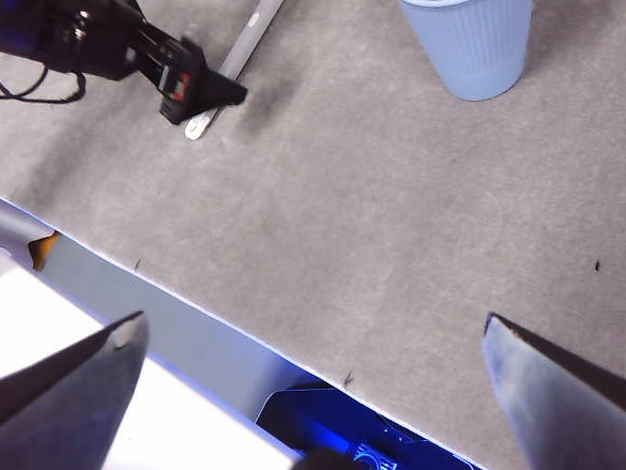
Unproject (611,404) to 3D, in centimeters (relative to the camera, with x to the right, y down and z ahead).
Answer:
(4.5, 2.5, 7.2)

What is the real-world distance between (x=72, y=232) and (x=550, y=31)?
1.470 feet

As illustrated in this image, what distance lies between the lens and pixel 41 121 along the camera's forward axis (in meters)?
0.57

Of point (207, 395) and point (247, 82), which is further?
point (247, 82)

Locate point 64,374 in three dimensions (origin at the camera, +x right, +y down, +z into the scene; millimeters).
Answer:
(-41, 23, 81)

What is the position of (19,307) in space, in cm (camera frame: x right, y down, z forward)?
(-27.8, 6.9, 46.5)

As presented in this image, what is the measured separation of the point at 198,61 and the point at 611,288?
30.4 centimetres

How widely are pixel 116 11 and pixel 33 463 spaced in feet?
1.10

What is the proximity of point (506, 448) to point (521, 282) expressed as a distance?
0.09m

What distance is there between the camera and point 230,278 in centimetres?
37.8

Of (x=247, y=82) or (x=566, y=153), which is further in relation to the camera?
(x=247, y=82)

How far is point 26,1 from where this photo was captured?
29.6 centimetres

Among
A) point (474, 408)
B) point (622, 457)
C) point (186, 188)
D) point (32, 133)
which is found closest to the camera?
point (622, 457)

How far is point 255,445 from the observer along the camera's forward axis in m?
0.32

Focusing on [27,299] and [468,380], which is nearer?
[468,380]

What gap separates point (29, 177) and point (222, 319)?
1.069ft

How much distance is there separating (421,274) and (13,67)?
0.63 meters

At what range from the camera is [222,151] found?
0.43m

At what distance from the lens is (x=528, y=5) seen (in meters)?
0.27

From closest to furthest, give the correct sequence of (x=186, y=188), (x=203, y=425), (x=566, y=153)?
1. (x=566, y=153)
2. (x=203, y=425)
3. (x=186, y=188)

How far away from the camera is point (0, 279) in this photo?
0.49 m

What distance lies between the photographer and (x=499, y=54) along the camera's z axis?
29.1cm

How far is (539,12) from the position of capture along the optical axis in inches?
13.54
